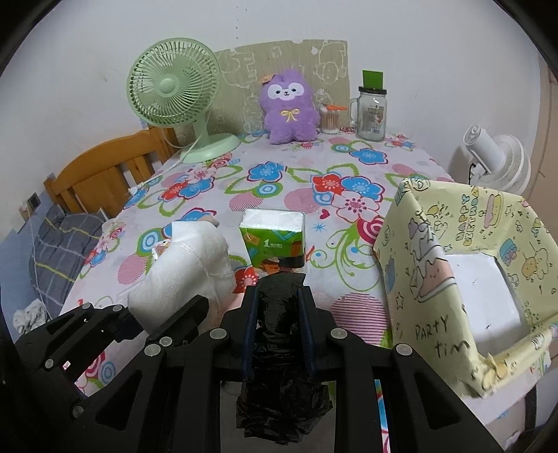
the green desk fan seen at <174, 90> distance from viewpoint (centimetres) ... 32.6
the black plastic bag seen at <279, 366> range from camera (centimetres) ... 9.8
the green desk fan seen at <174, 90> / the spot at <396, 273> distance (centimetres) ... 48.4
